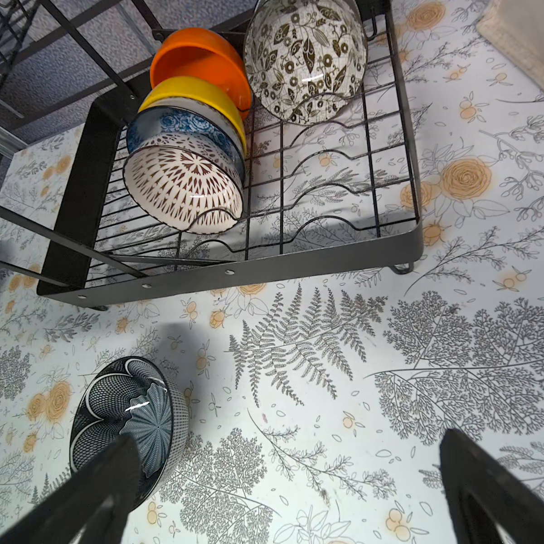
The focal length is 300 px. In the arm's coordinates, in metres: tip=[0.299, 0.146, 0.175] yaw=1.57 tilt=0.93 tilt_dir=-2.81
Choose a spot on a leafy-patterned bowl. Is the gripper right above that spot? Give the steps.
Leafy-patterned bowl: at (307, 61)
Spot straight below the gripper: (372, 426)
Gap right in the image ≈ -0.029 m
Gap up in the image ≈ 0.333 m
Image right, in the arm's axes = (cos(yaw), sin(yaw)) = (cos(1.57), sin(1.57)) = (0.001, 1.000)
Image up, in the arm's axes = (-sin(yaw), cos(yaw)) = (-1.000, 0.001)
Move = gap right × image right + gap up × image up = -0.029 × (0.001, 1.000) + 0.333 × (-1.000, 0.001) = (-0.333, -0.029) m
New position = tip + move = (0.299, 0.146) + (-0.333, -0.029) = (-0.034, 0.117) m
Length of the move = √((-0.333)² + (-0.029)²) = 0.334 m
Lined up (within 0.02 m)? 0.334 ≥ 0.02, so no
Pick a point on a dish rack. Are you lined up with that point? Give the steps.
Dish rack: at (271, 274)
Spot straight below the gripper: (372, 426)
Gap right in the image ≈ -0.068 m
Gap up in the image ≈ 0.111 m
Image right, in the arm's axes = (cos(yaw), sin(yaw)) = (cos(1.57), sin(1.57)) = (0.001, 1.000)
Image up, in the arm's axes = (-sin(yaw), cos(yaw)) = (-1.000, 0.001)
Move = gap right × image right + gap up × image up = -0.068 × (0.001, 1.000) + 0.111 × (-1.000, 0.001) = (-0.111, -0.068) m
New position = tip + move = (0.299, 0.146) + (-0.111, -0.068) = (0.188, 0.078) m
Length of the move = √((-0.111)² + (-0.068)²) = 0.130 m
Lined up (within 0.02 m)? 0.130 ≥ 0.02, so no
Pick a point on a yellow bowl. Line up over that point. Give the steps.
Yellow bowl: at (201, 91)
Spot straight below the gripper: (372, 426)
Gap right in the image ≈ -0.117 m
Gap up in the image ≈ 0.270 m
Image right, in the arm's axes = (cos(yaw), sin(yaw)) = (cos(1.57), sin(1.57)) = (0.001, 1.000)
Image up, in the arm's axes = (-sin(yaw), cos(yaw)) = (-1.000, 0.001)
Move = gap right × image right + gap up × image up = -0.117 × (0.001, 1.000) + 0.270 × (-1.000, 0.001) = (-0.270, -0.117) m
New position = tip + move = (0.299, 0.146) + (-0.270, -0.117) = (0.029, 0.029) m
Length of the move = √((-0.270)² + (-0.117)²) = 0.294 m
Lined up before moving (within 0.02 m)? 0.294 ≥ 0.02, so no
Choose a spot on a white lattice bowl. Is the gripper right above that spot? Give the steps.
White lattice bowl: at (181, 188)
Spot straight below the gripper: (372, 426)
Gap right in the image ≈ -0.183 m
Gap up in the image ≈ 0.225 m
Image right, in the arm's axes = (cos(yaw), sin(yaw)) = (cos(1.57), sin(1.57)) = (0.001, 1.000)
Image up, in the arm's axes = (-sin(yaw), cos(yaw)) = (-1.000, 0.001)
Move = gap right × image right + gap up × image up = -0.183 × (0.001, 1.000) + 0.225 × (-1.000, 0.001) = (-0.225, -0.183) m
New position = tip + move = (0.299, 0.146) + (-0.225, -0.183) = (0.074, -0.037) m
Length of the move = √((-0.225)² + (-0.183)²) = 0.290 m
Lined up (within 0.02 m)? 0.290 ≥ 0.02, so no
